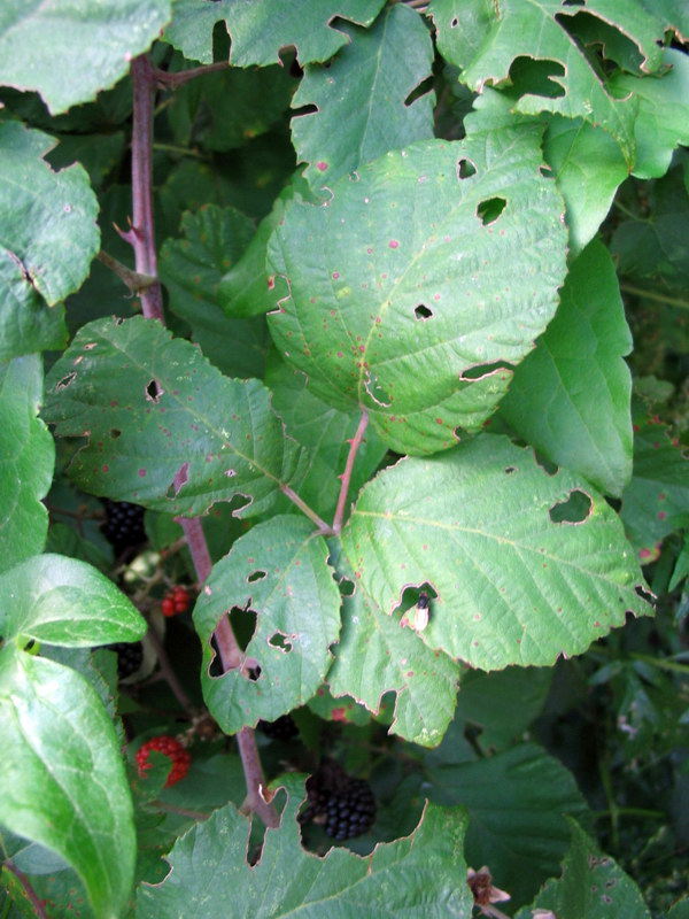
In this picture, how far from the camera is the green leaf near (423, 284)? 27.0 cm
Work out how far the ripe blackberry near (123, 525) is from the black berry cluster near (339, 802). 10.0 cm
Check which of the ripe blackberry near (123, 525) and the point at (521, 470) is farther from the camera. The ripe blackberry near (123, 525)
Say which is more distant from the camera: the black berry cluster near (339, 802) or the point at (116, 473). The black berry cluster near (339, 802)
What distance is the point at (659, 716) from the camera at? 41.1 cm
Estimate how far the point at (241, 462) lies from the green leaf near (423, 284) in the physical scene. 5.8 cm
